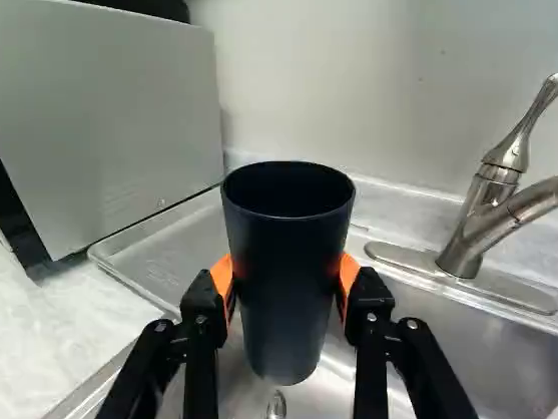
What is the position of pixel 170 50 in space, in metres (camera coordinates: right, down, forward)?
(-0.169, -0.247, 0.378)

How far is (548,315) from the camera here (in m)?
0.29

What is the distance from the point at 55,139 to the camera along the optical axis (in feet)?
0.93

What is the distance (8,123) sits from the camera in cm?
24.5

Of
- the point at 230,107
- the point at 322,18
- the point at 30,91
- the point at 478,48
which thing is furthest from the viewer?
the point at 230,107

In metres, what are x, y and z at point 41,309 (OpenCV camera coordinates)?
(-0.288, 0.121, 0.286)

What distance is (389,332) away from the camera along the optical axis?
11.8 cm

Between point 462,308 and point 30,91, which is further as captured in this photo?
point 462,308

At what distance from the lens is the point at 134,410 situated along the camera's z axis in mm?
86

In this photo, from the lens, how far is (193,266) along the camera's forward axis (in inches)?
14.44

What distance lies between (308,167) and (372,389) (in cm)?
12.5

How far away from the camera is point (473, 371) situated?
0.34 m

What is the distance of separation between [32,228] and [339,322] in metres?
0.47

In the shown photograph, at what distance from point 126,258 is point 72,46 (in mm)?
278

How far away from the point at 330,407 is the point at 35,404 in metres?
0.37

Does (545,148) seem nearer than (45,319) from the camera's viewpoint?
No

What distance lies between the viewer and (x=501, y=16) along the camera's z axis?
1.004 feet

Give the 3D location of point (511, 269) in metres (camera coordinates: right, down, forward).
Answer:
(0.382, 0.098, 0.378)

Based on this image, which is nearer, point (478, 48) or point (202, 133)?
point (478, 48)

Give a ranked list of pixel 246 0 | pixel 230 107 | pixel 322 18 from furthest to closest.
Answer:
1. pixel 230 107
2. pixel 246 0
3. pixel 322 18

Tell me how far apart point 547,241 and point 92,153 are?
671 millimetres

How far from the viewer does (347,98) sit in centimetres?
43.9

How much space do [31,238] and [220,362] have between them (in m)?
0.28
